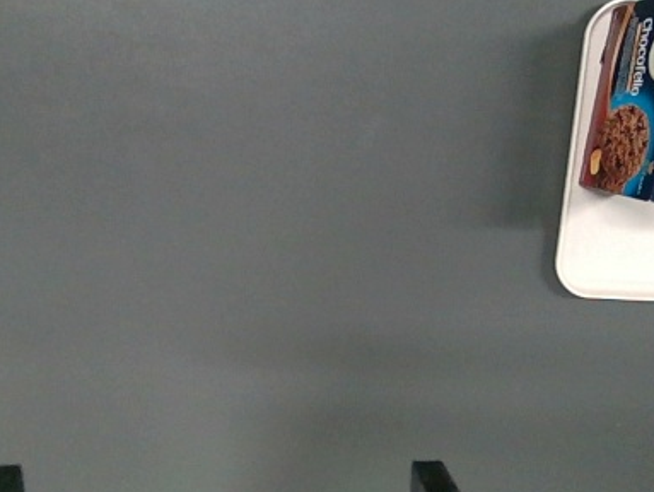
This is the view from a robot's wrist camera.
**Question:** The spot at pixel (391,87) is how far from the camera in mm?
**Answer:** about 559 millimetres

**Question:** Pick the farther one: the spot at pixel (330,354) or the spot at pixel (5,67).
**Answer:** the spot at pixel (330,354)

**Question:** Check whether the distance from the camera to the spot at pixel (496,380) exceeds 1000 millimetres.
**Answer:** no

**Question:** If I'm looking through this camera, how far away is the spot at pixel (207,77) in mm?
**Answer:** about 547 millimetres

